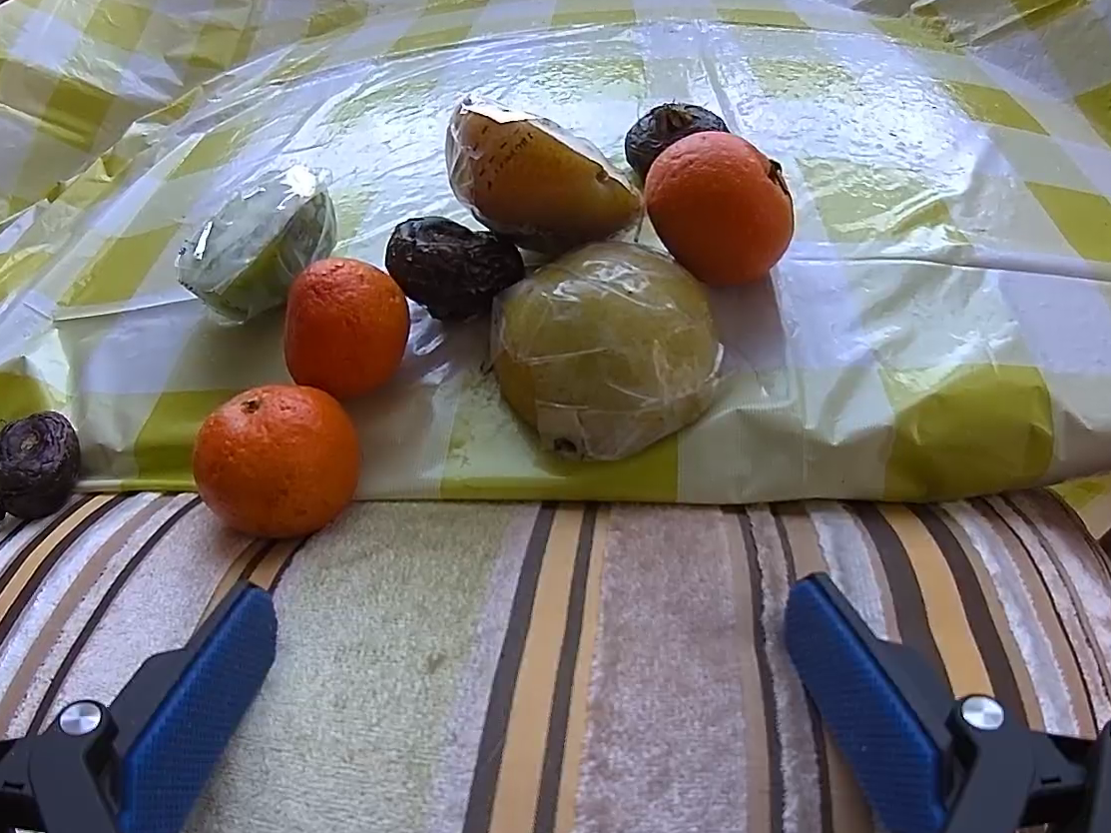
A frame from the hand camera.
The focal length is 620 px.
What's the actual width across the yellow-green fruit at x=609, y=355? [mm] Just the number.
56

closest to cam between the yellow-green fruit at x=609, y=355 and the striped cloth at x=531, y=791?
striped cloth

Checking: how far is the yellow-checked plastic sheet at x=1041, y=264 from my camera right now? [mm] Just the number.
160

